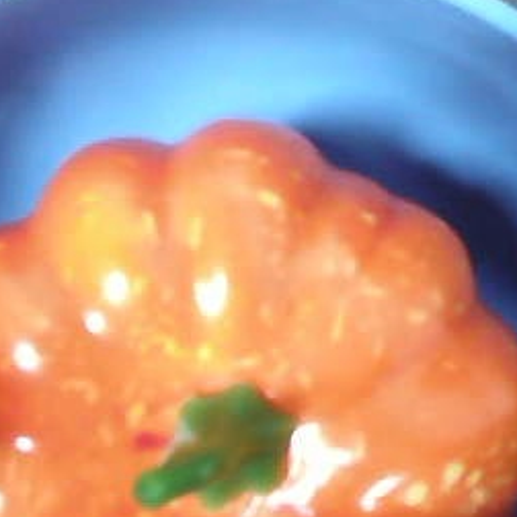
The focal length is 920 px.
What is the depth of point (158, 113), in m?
0.149
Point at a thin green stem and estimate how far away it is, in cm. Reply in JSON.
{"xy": [214, 446], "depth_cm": 9.2}
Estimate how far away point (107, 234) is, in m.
0.104
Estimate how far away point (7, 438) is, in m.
0.101
